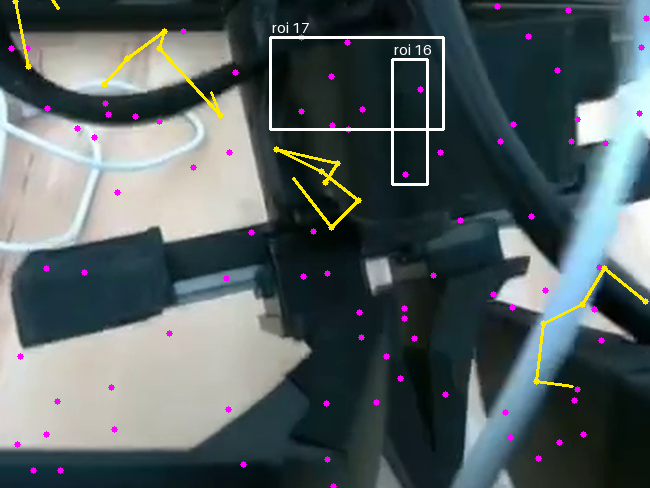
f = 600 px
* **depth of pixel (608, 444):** 61 mm
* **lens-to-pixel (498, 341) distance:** 95 mm
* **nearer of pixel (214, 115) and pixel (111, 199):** pixel (111, 199)
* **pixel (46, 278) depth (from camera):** 141 mm
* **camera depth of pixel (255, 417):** 65 mm
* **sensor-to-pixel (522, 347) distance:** 84 mm
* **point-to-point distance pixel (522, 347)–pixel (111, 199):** 262 mm
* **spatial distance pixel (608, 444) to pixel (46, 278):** 123 mm
